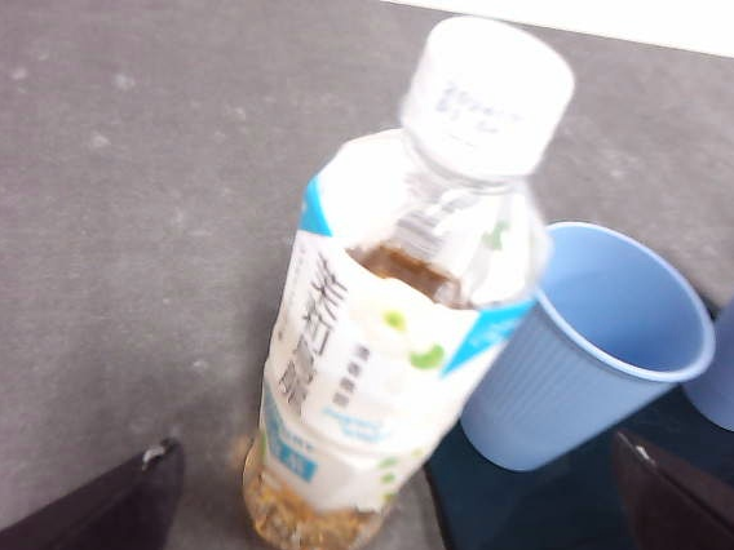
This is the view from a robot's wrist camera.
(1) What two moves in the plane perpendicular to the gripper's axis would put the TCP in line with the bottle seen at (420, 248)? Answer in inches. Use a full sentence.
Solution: To center the bottle seen at (420, 248) on the tool axis, the gripper moves 0.1 in right and 1.5 in up.
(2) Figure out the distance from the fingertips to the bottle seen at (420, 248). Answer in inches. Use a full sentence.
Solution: The gap between the jaw tips and the bottle seen at (420, 248) is about 1.7 in.
